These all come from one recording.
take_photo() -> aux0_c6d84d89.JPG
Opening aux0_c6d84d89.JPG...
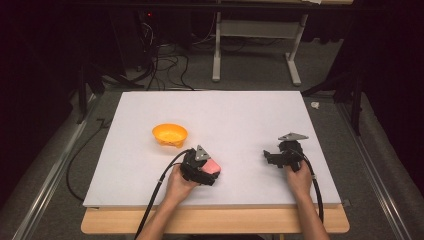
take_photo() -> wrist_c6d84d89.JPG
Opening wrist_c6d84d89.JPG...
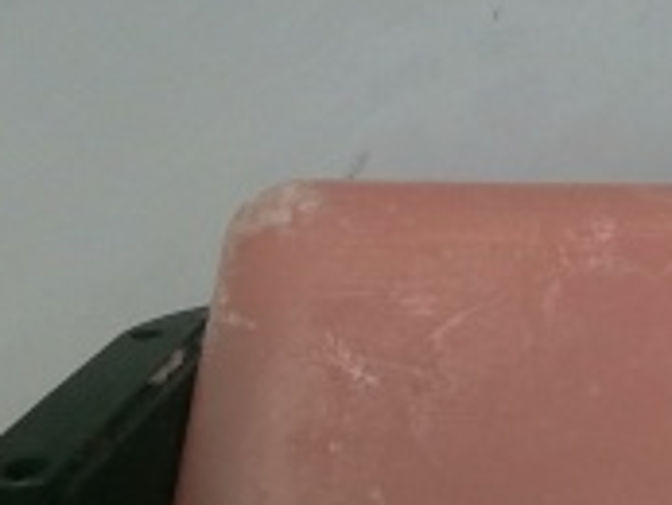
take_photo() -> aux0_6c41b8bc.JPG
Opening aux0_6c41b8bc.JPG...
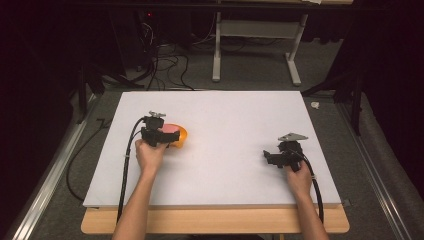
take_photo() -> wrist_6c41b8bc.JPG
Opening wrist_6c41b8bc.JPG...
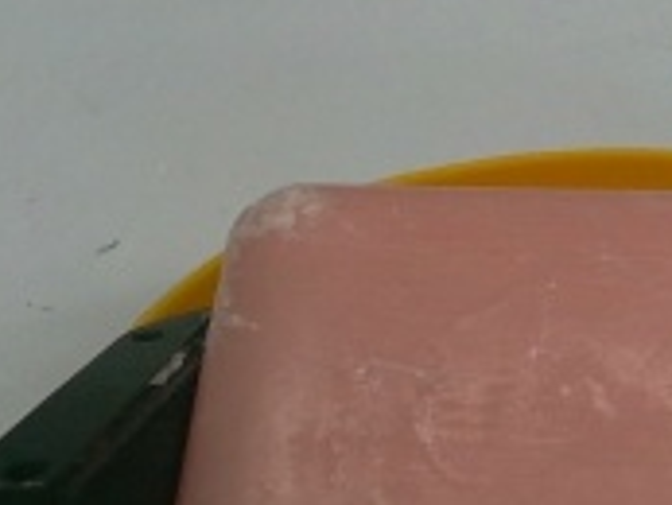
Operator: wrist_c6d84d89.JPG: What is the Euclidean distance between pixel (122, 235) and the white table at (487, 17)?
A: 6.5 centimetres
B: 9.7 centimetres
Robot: A: 6.5 centimetres
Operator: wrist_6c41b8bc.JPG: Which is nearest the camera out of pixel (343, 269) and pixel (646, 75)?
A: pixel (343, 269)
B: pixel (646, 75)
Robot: A: pixel (343, 269)
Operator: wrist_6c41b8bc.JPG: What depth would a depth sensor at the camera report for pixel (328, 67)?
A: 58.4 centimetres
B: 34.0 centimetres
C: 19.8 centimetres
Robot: C: 19.8 centimetres
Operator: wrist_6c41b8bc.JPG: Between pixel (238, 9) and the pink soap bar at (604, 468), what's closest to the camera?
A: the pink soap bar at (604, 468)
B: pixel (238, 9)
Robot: A: the pink soap bar at (604, 468)
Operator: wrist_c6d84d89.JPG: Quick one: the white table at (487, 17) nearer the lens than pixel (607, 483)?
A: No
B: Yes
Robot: A: No
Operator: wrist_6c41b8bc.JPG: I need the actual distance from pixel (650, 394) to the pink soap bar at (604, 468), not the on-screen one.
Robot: 0.8 centimetres
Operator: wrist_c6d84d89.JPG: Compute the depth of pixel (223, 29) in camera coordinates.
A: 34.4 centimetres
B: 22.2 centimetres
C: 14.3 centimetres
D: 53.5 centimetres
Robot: C: 14.3 centimetres
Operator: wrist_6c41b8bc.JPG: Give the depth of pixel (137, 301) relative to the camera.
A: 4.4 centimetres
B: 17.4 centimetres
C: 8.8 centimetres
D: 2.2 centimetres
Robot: B: 17.4 centimetres
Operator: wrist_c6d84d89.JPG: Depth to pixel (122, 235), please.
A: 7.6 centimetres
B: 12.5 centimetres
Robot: B: 12.5 centimetres
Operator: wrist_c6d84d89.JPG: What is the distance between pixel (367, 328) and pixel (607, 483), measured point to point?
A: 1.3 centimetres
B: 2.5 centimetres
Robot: B: 2.5 centimetres
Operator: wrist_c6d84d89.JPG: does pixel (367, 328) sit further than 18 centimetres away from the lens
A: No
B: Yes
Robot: A: No
